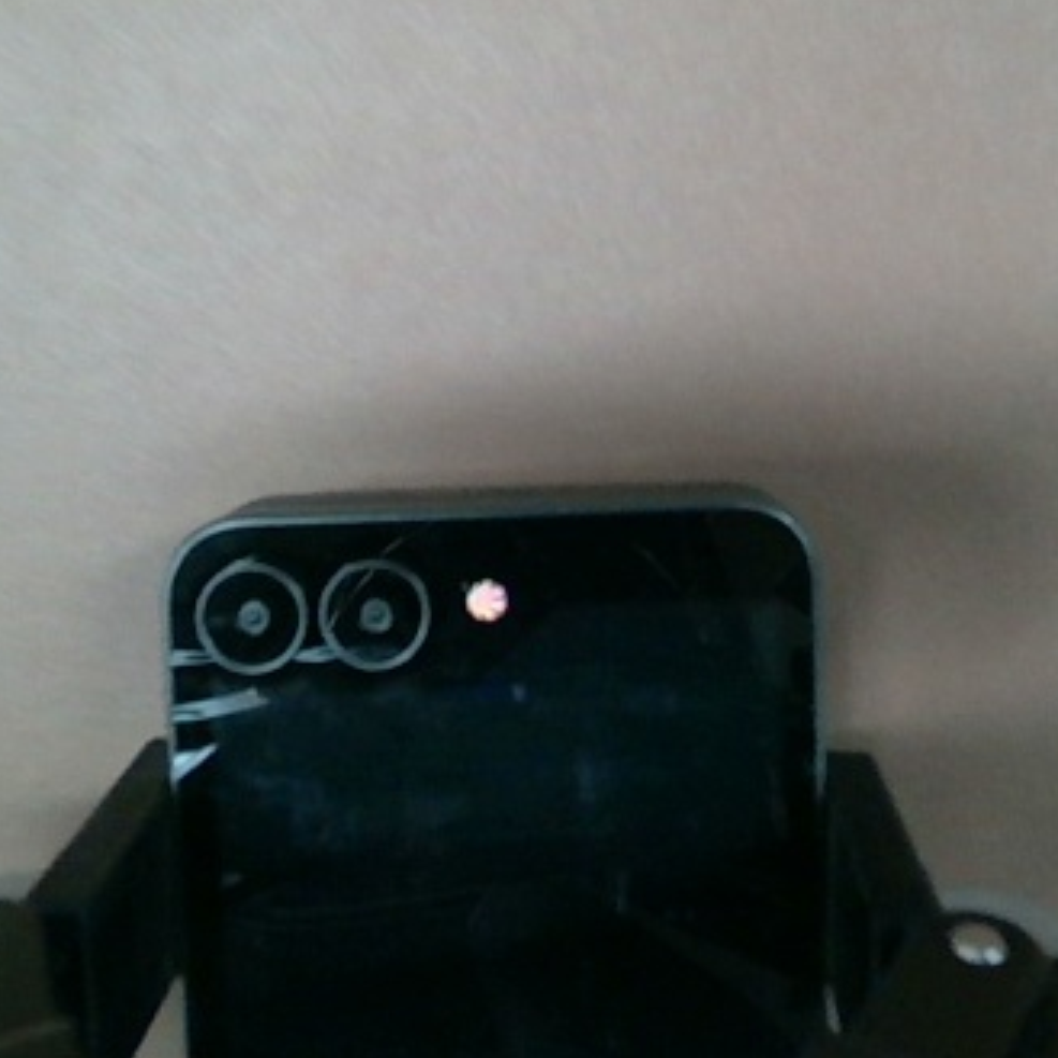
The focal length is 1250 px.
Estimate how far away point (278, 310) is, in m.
0.155
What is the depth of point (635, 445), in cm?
15.7
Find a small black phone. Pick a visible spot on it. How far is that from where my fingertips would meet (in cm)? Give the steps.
Where the fingertips would meet: at (521, 799), depth ~ 16.4 cm
Small black phone: at (500, 744), depth ~ 13.9 cm
Forward = object depth - fingertip depth = 13.9 - 16.4 = -2.5 cm
Right of the fingertips ~ -0.1 cm
Down from the fingertips ~ -1.5 cm
Straight-line distance = sqrt(forward**2 + right**2 + down**2) = sqrt((-2.5)**2 + (-0.1)**2 + (-1.5)**2) = 2.9 cm
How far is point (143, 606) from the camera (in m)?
0.156
